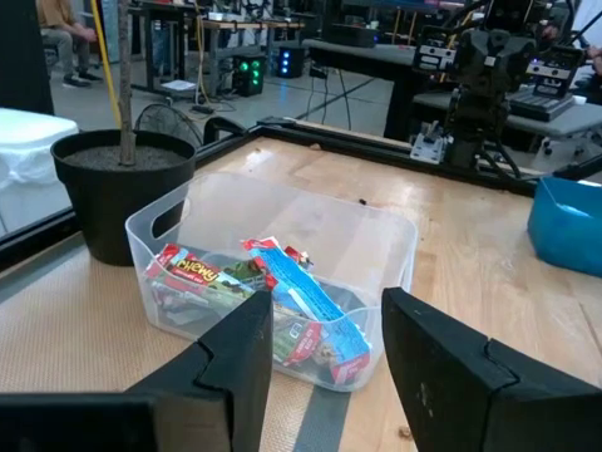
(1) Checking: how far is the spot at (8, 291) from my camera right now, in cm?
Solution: 31.1 centimetres
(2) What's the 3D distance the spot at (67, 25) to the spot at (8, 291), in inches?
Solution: 163.6 inches
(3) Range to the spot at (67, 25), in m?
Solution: 3.539 metres
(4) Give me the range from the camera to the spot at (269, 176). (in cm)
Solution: 59.9 centimetres
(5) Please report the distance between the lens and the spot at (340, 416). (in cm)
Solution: 25.6 centimetres
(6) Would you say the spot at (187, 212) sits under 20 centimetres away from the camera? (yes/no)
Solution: no
